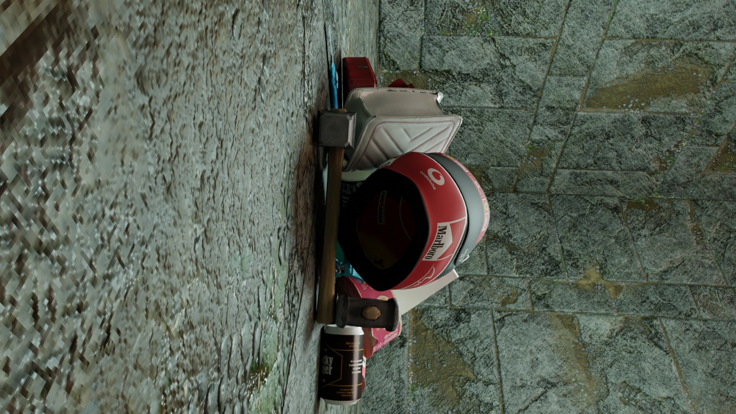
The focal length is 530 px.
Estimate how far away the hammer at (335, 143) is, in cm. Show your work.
Edges: (338, 109), (318, 323)
True span across the view: about 32.2 cm
Apparent span = sqrt((338 - 318)^2 + (323 - 109)^2) = 215 px
Depth = focal length * true span / apparent span = 530 * 32.2 / 215 = 79.4 cm
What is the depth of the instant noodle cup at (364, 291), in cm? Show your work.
Edges: (338, 277), (372, 356)
True span across the view: about 17.7 cm
Apparent span = sqrt((372 - 338)^2 + (356 - 277)^2) = 86 px
Depth = focal length * true span / apparent span = 530 * 17.7 / 86 = 109.1 cm
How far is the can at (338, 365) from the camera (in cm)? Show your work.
Edges: (345, 326), (342, 405)
True span across the view: about 13.8 cm
Apparent span = sqrt((345 - 342)^2 + (405 - 326)^2) = 79 px
Depth = focal length * true span / apparent span = 530 * 13.8 / 79 = 92.6 cm
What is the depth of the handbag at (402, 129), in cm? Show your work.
Edges: (355, 123), (461, 123)
True span across the view: about 18.2 cm
Apparent span = 461 - 355 = 106 px
Depth = focal length * true span / apparent span = 530 * 18.2 / 106 = 91.0 cm
